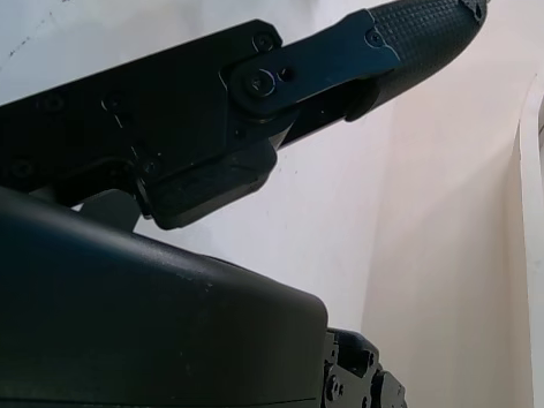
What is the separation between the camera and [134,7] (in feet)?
0.600

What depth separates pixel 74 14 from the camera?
154 mm

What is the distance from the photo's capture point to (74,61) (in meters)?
0.155

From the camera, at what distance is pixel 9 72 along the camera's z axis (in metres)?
0.133
